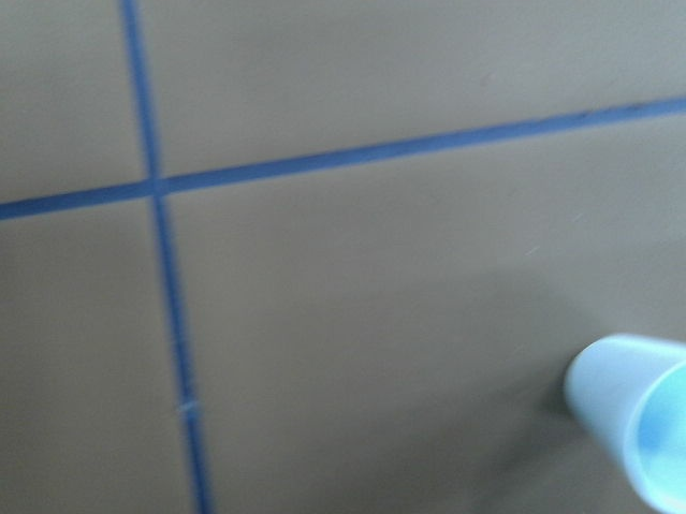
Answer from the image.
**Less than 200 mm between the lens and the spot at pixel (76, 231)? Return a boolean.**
False

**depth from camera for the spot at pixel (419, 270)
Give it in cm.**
31.6 cm.

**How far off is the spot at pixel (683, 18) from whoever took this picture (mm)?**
309 mm.

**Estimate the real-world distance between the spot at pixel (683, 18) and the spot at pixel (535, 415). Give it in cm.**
26.7 cm.

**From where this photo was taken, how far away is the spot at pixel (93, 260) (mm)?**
310 mm.

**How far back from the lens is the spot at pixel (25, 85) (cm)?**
30.2 cm.

